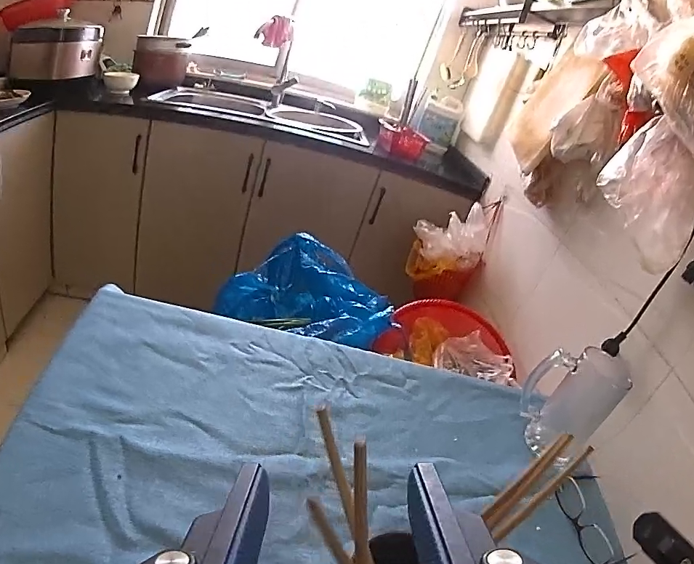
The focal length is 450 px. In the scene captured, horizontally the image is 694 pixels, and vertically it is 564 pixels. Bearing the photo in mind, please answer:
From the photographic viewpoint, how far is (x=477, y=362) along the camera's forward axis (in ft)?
3.10

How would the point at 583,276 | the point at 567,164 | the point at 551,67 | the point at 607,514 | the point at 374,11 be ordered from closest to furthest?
the point at 607,514
the point at 583,276
the point at 567,164
the point at 551,67
the point at 374,11

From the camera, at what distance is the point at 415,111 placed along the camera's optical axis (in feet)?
5.69

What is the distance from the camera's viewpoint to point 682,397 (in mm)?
529

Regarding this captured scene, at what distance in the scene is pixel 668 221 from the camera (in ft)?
1.96

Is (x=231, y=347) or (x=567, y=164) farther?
(x=567, y=164)

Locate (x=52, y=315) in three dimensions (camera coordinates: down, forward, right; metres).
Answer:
(0.082, 1.413, -1.100)

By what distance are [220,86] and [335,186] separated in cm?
76.5

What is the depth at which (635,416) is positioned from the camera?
0.61 metres

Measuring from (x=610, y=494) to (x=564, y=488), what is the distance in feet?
0.75

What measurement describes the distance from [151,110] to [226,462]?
1.22 meters

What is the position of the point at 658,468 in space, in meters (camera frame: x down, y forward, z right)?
(0.264, 0.526, 0.490)

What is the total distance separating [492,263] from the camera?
1.25 m

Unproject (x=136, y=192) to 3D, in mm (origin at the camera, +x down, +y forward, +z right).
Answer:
(-319, 1353, -690)

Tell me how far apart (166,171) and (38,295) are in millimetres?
689

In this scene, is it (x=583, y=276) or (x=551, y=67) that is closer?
(x=583, y=276)

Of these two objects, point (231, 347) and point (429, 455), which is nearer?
point (429, 455)

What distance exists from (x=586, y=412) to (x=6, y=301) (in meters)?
1.55

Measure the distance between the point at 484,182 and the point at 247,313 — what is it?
0.96 m

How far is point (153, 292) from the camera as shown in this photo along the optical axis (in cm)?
154.6

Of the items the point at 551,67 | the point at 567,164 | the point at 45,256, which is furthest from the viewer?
the point at 45,256

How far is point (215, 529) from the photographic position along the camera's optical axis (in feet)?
0.27

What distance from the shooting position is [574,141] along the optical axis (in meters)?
0.83
